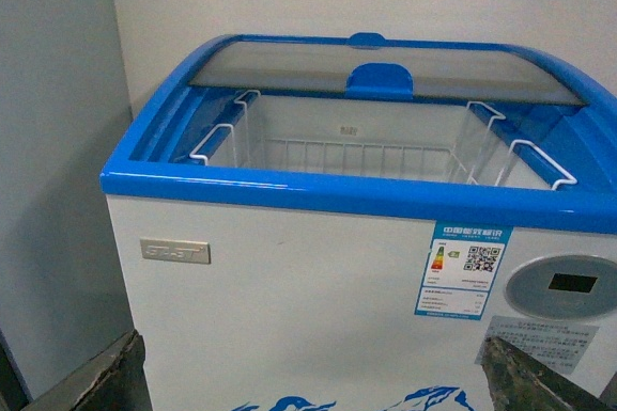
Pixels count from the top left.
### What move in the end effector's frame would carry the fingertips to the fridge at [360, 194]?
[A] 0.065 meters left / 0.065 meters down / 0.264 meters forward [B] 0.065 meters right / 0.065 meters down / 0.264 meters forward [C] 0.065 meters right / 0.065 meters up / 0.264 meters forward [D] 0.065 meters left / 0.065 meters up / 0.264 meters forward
[B] 0.065 meters right / 0.065 meters down / 0.264 meters forward

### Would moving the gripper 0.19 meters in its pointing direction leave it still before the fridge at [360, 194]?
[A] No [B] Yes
[B] Yes

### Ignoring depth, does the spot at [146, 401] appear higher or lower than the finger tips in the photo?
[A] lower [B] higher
[A] lower

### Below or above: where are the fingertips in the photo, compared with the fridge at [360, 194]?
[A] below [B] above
[A] below

